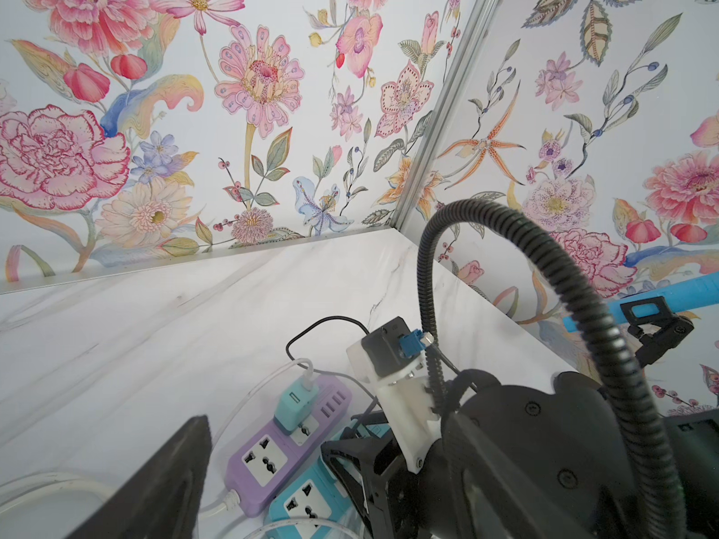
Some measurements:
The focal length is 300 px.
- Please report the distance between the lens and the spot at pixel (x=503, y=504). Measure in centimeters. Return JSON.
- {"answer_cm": 7.1}
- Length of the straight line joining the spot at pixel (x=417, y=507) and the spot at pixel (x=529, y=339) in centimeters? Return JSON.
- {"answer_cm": 53.6}
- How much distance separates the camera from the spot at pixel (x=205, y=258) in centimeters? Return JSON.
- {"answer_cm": 54.8}
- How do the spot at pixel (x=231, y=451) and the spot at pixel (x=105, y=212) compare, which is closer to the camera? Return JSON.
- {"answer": "spot at pixel (x=231, y=451)"}
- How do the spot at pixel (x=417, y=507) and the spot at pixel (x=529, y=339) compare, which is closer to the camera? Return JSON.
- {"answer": "spot at pixel (x=417, y=507)"}
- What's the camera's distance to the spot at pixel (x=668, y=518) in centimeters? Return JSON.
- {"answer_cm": 10.4}
